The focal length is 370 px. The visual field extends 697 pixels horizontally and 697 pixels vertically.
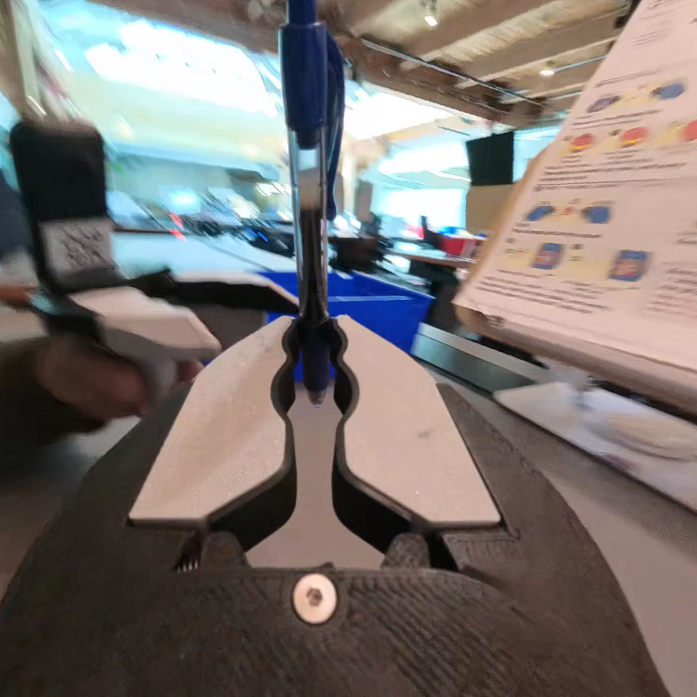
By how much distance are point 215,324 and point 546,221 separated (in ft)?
1.12

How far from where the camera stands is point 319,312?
12.0 centimetres

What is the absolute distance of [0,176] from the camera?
109.6 centimetres

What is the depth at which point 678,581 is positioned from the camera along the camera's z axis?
9.25 inches

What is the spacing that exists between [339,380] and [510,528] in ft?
0.17

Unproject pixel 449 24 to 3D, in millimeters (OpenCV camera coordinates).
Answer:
(1293, -4300, 4915)

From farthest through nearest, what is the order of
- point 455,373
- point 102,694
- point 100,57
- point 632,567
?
point 100,57 > point 455,373 > point 632,567 > point 102,694

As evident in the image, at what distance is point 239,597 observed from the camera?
1.94 inches

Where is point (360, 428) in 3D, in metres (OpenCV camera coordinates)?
(0.002, 0.018, 0.083)

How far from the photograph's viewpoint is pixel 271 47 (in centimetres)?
469.0

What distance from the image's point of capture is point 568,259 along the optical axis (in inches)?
13.84

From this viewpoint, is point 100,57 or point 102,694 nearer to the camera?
point 102,694

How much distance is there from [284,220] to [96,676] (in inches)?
189.43

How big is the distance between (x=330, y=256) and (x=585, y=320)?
3545 millimetres

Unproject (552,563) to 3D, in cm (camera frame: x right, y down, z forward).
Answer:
(3.2, 3.4, 6.2)

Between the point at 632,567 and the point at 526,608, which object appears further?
the point at 632,567

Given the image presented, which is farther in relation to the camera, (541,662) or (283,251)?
(283,251)

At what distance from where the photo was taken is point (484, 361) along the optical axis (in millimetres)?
578

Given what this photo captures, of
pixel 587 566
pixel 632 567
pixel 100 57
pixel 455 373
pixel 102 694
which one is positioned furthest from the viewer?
pixel 100 57

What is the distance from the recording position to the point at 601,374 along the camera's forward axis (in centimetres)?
31.2

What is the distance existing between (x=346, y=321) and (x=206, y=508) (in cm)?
7.4

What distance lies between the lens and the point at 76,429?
0.24m
